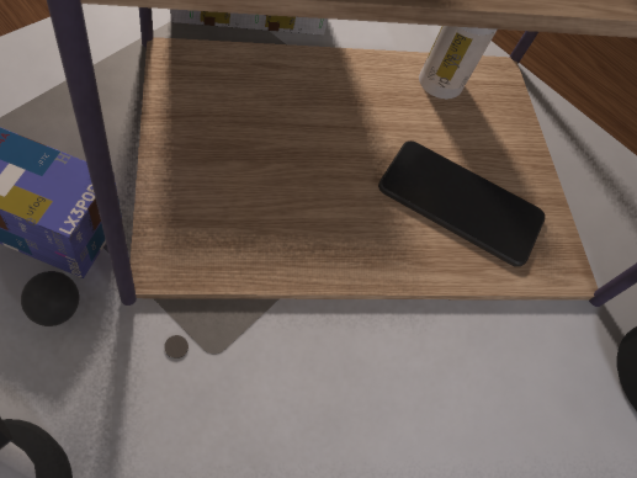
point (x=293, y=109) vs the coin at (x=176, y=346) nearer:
coin at (x=176, y=346)
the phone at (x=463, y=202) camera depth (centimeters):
56.6
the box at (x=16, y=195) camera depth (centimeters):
42.0
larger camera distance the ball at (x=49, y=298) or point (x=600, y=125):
point (x=600, y=125)
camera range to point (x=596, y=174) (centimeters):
64.0
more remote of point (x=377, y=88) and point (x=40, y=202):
point (x=377, y=88)
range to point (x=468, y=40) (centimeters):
57.3
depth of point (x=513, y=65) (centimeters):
68.8
